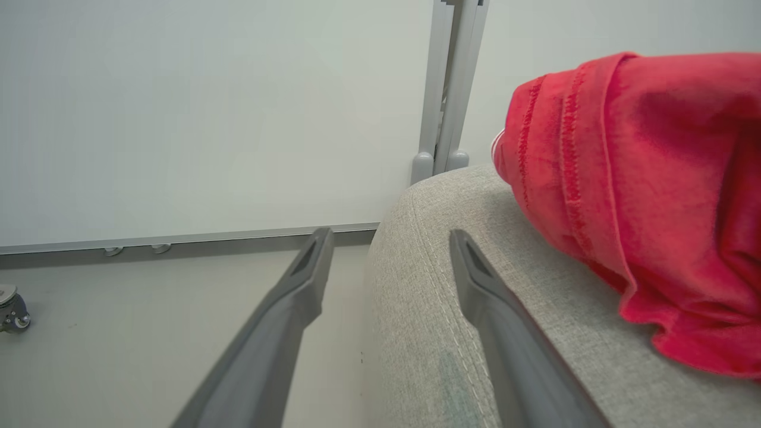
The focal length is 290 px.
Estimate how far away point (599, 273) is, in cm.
13.8
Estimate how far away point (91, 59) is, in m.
0.370
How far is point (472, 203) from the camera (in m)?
0.216
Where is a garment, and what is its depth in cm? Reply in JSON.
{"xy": [627, 147], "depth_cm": 10.0}
